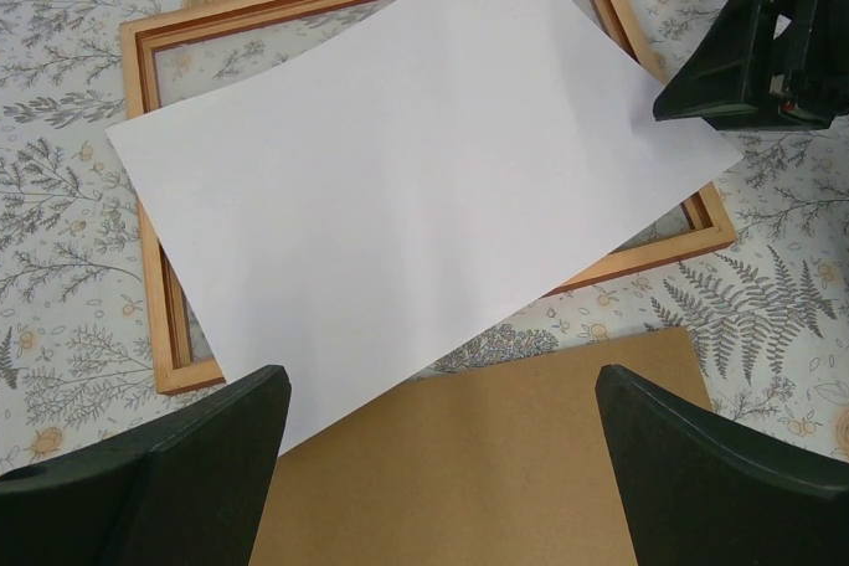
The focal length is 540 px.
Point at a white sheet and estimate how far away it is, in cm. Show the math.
Pixel: (386, 168)
Opposite edges: (188, 296), (607, 39)
Apparent size = √((607 − 188)² + (296 − 39)²) = 492 px
True size ≈ 39.8 cm
Depth = focal length × true size ÷ apparent size = 540 × 39.8 ÷ 492 = 43.7 cm
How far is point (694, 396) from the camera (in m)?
0.373
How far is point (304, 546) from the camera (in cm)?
35.3
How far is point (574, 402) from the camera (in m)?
0.375
